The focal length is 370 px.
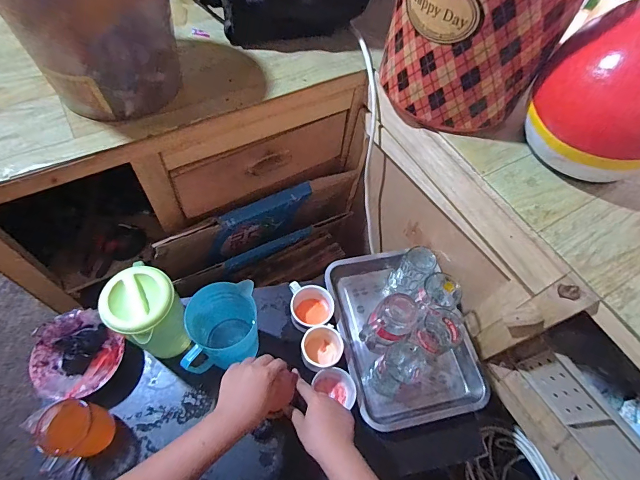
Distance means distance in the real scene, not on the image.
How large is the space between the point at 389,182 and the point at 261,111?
0.347 metres

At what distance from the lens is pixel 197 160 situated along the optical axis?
2.329 ft

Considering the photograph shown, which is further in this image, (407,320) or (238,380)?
(407,320)

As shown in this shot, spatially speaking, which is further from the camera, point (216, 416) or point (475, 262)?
point (475, 262)

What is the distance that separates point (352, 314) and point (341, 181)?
36.8cm

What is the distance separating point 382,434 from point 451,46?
0.657m

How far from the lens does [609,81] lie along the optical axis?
50.5cm

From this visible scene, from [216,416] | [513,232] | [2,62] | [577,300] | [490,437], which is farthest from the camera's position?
[490,437]

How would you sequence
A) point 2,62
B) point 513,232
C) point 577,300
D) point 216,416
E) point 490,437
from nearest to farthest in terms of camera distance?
point 216,416 → point 577,300 → point 513,232 → point 2,62 → point 490,437

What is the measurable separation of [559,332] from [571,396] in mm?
128

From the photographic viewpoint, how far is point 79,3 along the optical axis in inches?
18.74

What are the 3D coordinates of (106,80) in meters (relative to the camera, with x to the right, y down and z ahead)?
(-0.333, -0.247, 0.567)

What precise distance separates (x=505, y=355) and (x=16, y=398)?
166.2cm

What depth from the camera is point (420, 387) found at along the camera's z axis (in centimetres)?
74.1

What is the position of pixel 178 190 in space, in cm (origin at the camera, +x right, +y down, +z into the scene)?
(-28.5, -9.9, 73.4)

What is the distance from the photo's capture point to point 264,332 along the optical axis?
2.477ft

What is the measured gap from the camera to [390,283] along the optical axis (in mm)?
813

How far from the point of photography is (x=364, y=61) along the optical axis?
766 mm

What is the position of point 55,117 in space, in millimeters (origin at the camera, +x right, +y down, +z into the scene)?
(-446, -206, 611)

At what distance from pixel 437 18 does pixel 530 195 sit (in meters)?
0.314

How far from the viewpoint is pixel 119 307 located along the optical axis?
1.846 feet

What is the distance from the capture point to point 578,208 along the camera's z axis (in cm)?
61.0

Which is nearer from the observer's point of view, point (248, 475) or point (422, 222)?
point (248, 475)
